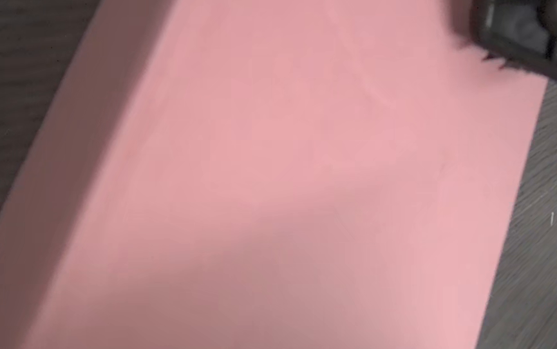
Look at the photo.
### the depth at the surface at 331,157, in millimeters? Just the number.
71

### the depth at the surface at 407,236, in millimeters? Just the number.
82

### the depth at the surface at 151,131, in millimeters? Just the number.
55

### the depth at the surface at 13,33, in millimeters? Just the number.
82

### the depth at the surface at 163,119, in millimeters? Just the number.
56

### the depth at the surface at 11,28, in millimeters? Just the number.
81

